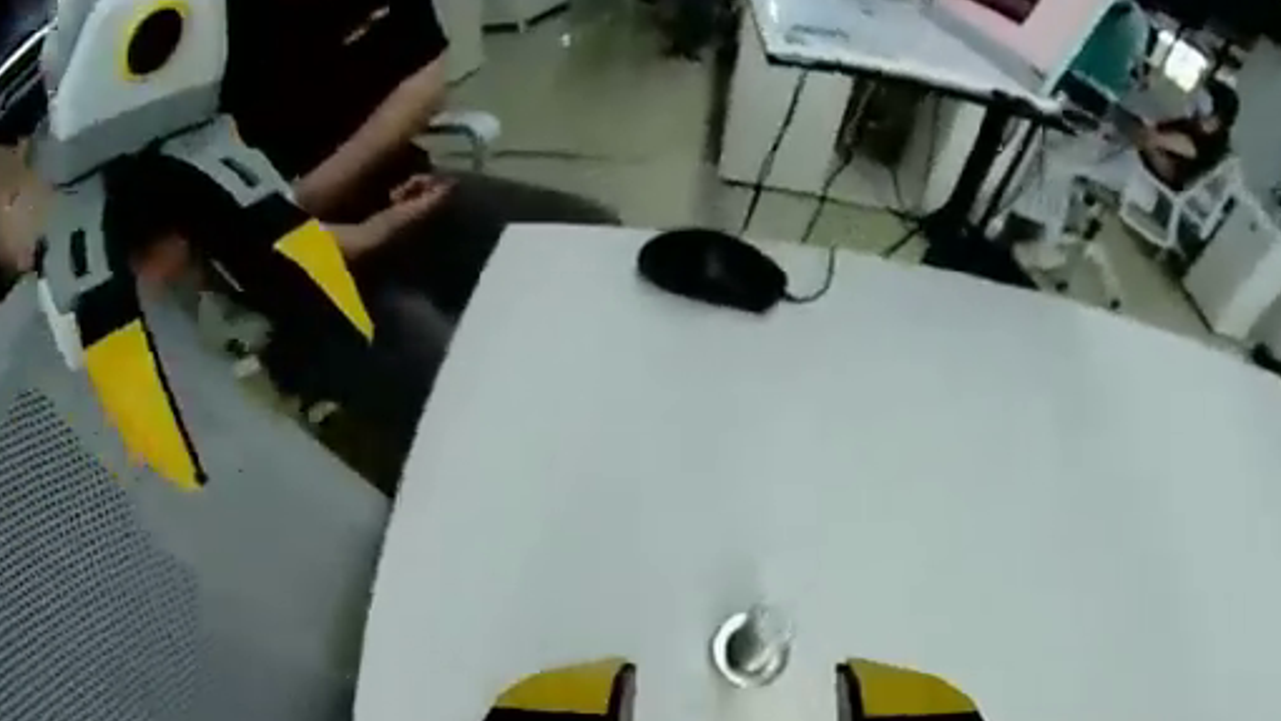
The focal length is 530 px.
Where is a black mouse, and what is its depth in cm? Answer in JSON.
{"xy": [694, 262], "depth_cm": 37.3}
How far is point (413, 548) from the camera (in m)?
0.254
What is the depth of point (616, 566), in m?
0.267
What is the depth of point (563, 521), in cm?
27.8
